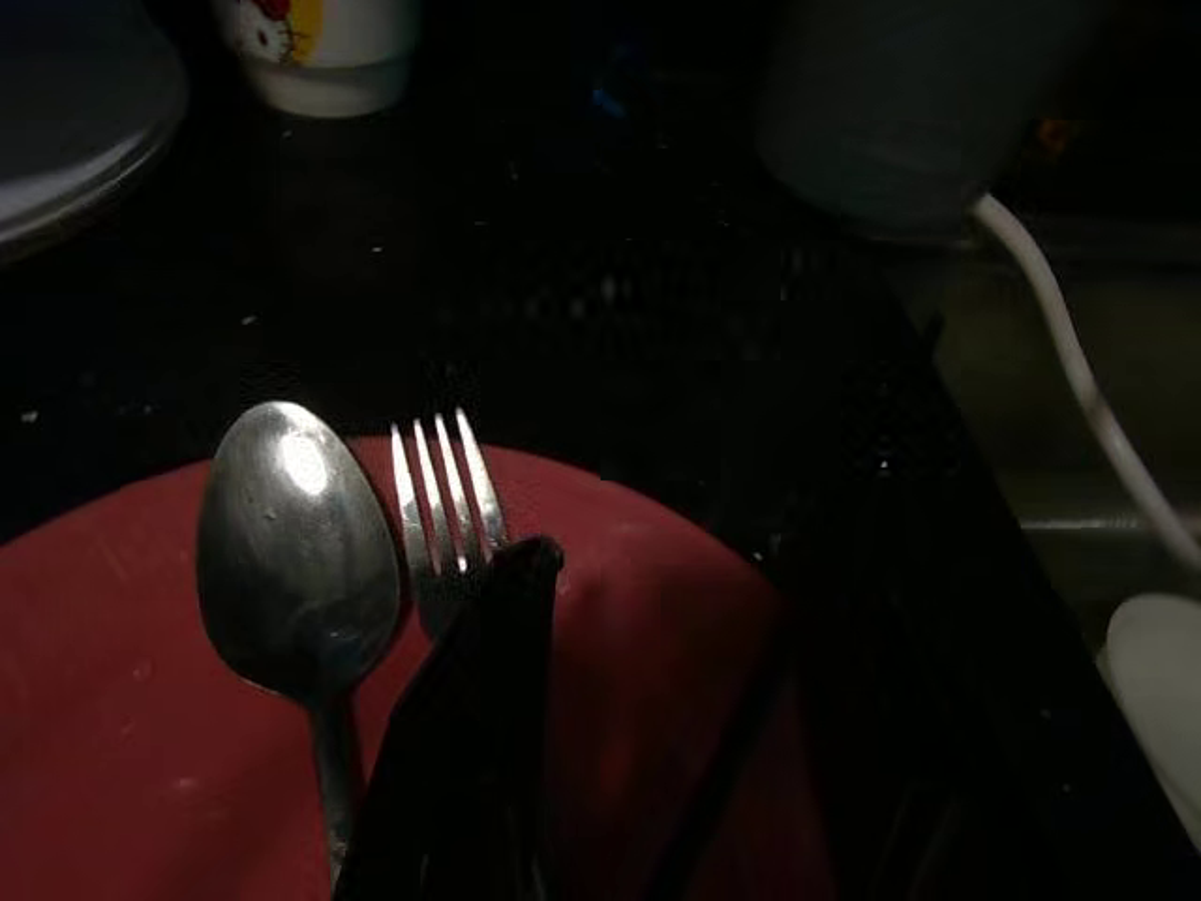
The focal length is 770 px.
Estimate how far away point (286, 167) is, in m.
0.271
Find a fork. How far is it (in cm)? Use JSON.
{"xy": [443, 558], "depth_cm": 16.7}
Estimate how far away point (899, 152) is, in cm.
29.3
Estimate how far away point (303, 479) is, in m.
0.164
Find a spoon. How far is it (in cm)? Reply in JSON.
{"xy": [297, 580], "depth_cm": 15.2}
